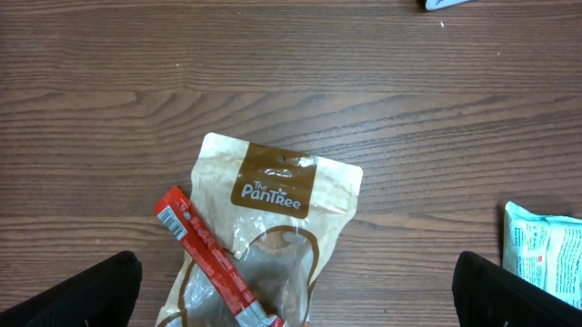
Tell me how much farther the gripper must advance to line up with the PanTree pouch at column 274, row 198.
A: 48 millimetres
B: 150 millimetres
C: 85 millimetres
B: 150 millimetres
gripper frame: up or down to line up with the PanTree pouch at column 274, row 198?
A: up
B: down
B: down
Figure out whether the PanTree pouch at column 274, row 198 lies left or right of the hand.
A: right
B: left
B: left
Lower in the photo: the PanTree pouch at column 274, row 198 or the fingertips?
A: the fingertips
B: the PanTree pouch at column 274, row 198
A: the fingertips
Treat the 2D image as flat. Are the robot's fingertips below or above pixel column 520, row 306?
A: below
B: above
B: above
